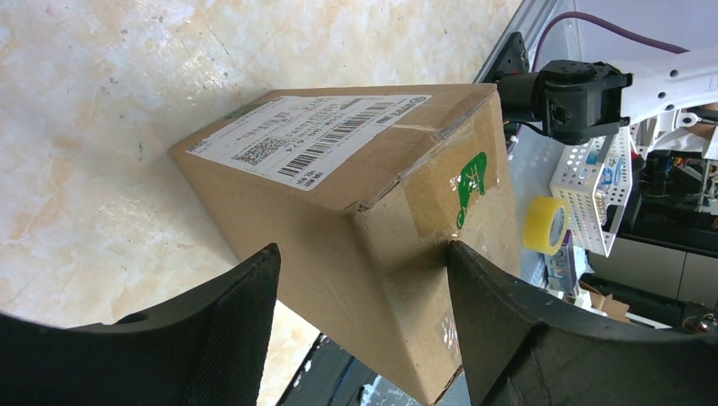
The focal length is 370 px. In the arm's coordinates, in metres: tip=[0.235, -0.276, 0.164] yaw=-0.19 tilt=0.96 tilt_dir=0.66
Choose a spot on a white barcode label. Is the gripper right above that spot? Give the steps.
White barcode label: at (290, 141)
Going straight down, the gripper lands at: (365, 250)
Offset right in the image ≈ 0.001 m
Offset up in the image ≈ 0.042 m
Image right, in the arm's axes = (cos(yaw), sin(yaw)) = (cos(-0.19), sin(-0.19)) = (0.982, -0.189)
Image up, in the arm's axes = (-sin(yaw), cos(yaw)) = (0.189, 0.982)
Move = offset right × image right + offset up × image up = 0.001 × (0.982, -0.189) + 0.042 × (0.189, 0.982) = (0.009, 0.041) m
Goal = tip + move = (0.235, -0.276) + (0.009, 0.041) = (0.244, -0.235) m
Distance to move = √(0.009² + 0.041²) = 0.042 m
Lined up (within 0.02 m)? 0.042 ≥ 0.02, so no
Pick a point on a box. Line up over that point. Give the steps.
Box: at (355, 175)
Going straight down, the gripper lands at: (365, 250)
Offset right in the image ≈ -0.009 m
Offset up in the image ≈ 0.032 m
Image right, in the arm's axes = (cos(yaw), sin(yaw)) = (cos(-0.19), sin(-0.19)) = (0.982, -0.189)
Image up, in the arm's axes = (-sin(yaw), cos(yaw)) = (0.189, 0.982)
Move = offset right × image right + offset up × image up = -0.009 × (0.982, -0.189) + 0.032 × (0.189, 0.982) = (-0.003, 0.033) m
Goal = tip + move = (0.235, -0.276) + (-0.003, 0.033) = (0.232, -0.243) m
Distance to move = √((-0.003)² + 0.033²) = 0.033 m
Already lined up (within 0.02 m)? 0.033 ≥ 0.02, so no
